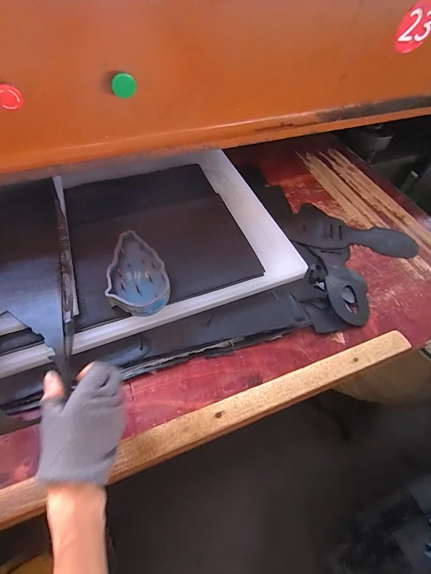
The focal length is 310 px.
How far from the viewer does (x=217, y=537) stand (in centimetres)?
121.3

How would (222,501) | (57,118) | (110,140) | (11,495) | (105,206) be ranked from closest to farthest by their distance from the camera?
(11,495) < (57,118) < (110,140) < (105,206) < (222,501)

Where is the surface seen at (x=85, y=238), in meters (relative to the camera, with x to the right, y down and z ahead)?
(-0.243, -0.094, 0.554)

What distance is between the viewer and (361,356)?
497 millimetres

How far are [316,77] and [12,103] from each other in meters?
0.556

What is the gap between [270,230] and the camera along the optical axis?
1.937ft

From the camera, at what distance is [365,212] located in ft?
2.298

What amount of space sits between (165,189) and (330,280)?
391 millimetres

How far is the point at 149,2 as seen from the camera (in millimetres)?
396

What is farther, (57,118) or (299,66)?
(299,66)

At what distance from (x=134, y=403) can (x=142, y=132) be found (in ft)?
1.547

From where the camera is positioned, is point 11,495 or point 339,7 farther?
point 339,7

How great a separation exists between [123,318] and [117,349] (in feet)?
0.171

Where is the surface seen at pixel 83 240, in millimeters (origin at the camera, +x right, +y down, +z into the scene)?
(-245, -89, 551)

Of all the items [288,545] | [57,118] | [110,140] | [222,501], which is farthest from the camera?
[222,501]

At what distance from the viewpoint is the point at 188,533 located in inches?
49.30

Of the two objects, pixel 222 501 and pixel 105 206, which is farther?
pixel 222 501

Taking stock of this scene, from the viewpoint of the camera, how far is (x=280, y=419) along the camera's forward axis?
4.498 ft

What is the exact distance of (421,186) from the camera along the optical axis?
3.441 feet

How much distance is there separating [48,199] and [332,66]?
617 millimetres

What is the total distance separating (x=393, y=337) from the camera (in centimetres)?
52.0

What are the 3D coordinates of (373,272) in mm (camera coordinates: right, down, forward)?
(311, -34, 614)

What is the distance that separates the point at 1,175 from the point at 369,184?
813 mm
